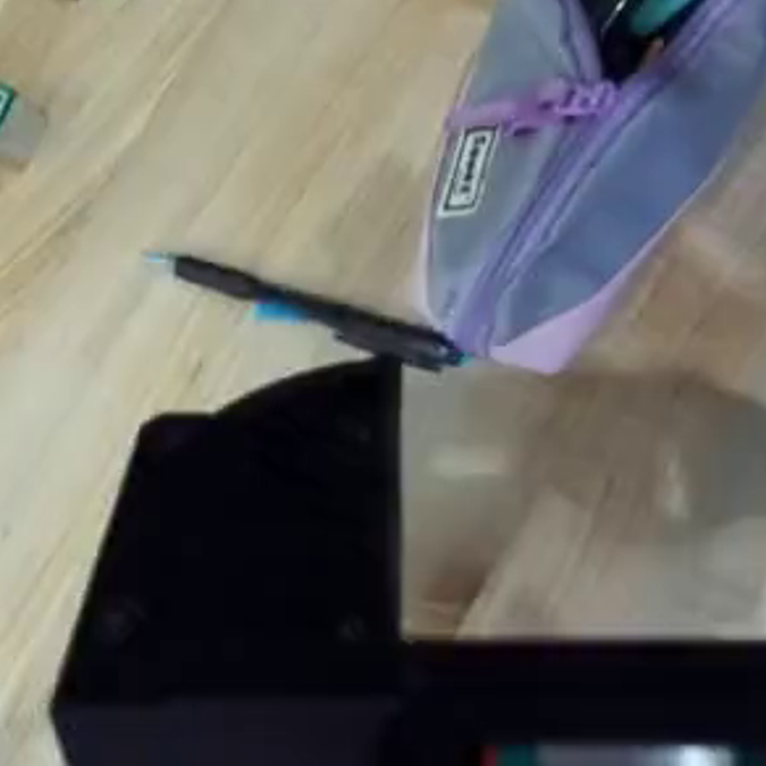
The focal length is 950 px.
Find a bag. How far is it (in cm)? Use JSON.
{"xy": [583, 153], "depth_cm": 31.2}
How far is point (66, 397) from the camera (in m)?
0.404
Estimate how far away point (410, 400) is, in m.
0.390
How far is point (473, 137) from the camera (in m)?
0.358
